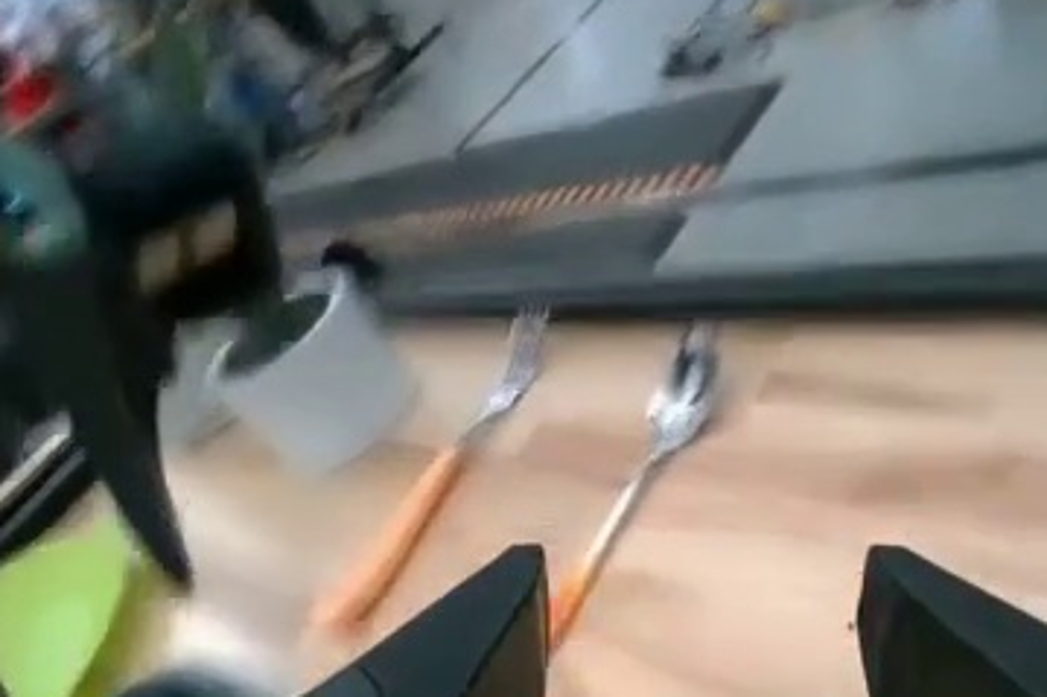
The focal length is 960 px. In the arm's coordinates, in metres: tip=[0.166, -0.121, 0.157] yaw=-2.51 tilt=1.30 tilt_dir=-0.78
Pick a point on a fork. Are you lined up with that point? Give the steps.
Fork: at (438, 470)
Going straight down, the gripper lands: below the picture
Gap right in the picture ≈ -0.207 m
Gap up in the picture ≈ 0.295 m
Picture right, in the arm's axes = (cos(yaw), sin(yaw)) = (cos(-2.51), sin(-2.51)) = (-0.807, -0.590)
Picture up, in the arm's axes = (-sin(yaw), cos(yaw)) = (0.590, -0.807)
Move = gap right · picture right + gap up · picture up = -0.207 · (-0.807, -0.590) + 0.295 · (0.590, -0.807) = (0.341, -0.116) m
Goal = tip + move = (0.166, -0.121) + (0.341, -0.116) = (0.507, -0.237) m
Distance to move = √(0.341² + (-0.116)²) = 0.360 m
Lined up (within 0.02 m)? 0.360 ≥ 0.02, so no
